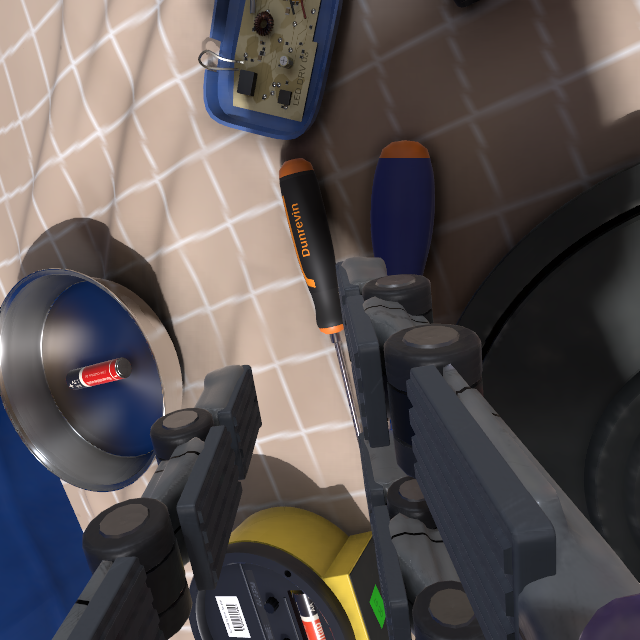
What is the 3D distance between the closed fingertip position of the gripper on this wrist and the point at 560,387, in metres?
0.145

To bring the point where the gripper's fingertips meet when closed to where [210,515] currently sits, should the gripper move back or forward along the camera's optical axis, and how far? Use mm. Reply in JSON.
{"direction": "back", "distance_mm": 39}

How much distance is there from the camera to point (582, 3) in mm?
231

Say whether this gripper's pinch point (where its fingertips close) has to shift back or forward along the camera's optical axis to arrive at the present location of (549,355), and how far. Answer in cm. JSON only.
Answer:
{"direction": "forward", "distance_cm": 9.3}

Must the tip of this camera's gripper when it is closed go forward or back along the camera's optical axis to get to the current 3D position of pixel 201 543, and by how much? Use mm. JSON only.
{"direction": "back", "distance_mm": 43}

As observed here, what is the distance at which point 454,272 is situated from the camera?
0.909 ft

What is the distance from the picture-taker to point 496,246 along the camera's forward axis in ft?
0.873

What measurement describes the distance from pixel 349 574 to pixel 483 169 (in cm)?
21.9

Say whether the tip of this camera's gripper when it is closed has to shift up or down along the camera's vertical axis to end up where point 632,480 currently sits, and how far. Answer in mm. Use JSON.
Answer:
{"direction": "down", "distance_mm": 40}

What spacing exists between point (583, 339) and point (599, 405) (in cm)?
3.0

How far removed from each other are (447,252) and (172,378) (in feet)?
0.596

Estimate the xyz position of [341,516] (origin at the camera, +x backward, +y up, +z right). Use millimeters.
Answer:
(-336, -121, 13)

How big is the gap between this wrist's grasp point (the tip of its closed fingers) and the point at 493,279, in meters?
0.137

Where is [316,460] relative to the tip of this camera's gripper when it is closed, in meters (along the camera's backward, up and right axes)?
(-0.191, -0.060, 0.003)

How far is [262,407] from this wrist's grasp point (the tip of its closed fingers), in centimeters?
20.4

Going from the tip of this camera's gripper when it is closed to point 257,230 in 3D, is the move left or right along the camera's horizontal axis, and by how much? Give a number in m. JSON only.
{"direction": "left", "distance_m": 0.032}

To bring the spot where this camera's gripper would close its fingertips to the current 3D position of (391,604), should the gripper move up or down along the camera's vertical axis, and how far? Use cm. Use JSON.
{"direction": "down", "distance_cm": 2.9}

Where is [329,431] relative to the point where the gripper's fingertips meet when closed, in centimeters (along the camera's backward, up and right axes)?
(-18.2, -4.0, 1.1)

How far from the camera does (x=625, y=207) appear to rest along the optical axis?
0.707ft

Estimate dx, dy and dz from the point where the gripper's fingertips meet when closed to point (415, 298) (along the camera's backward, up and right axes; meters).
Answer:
(0.031, 0.031, 0.025)
